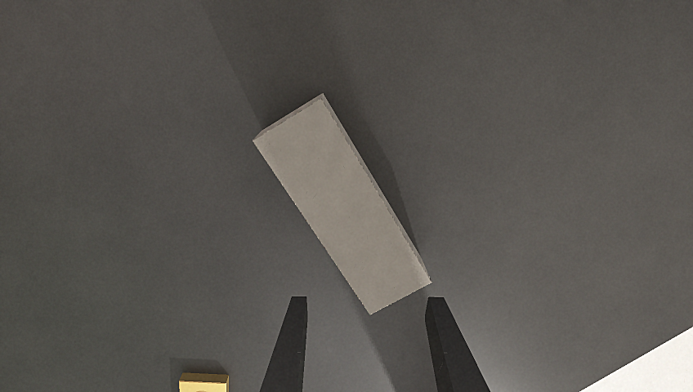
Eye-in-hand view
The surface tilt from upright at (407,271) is 90°.
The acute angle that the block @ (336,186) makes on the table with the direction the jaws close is 58°.
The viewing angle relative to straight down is 18°.
